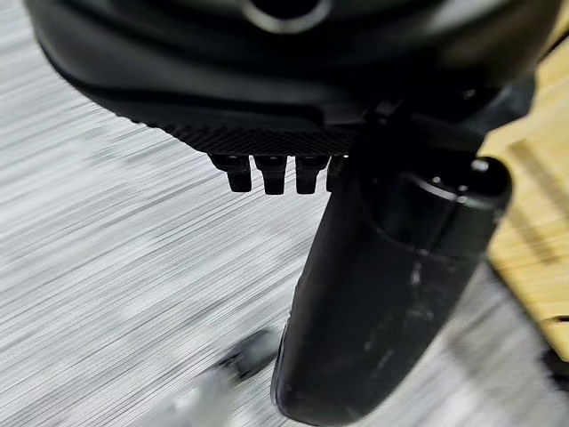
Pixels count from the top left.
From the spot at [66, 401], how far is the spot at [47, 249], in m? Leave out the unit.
0.308
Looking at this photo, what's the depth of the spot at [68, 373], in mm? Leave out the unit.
516
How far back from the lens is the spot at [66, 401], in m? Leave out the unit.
0.501
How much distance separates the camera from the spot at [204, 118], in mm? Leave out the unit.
64
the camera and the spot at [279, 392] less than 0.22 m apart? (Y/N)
Y.
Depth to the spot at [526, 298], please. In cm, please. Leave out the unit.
59.8
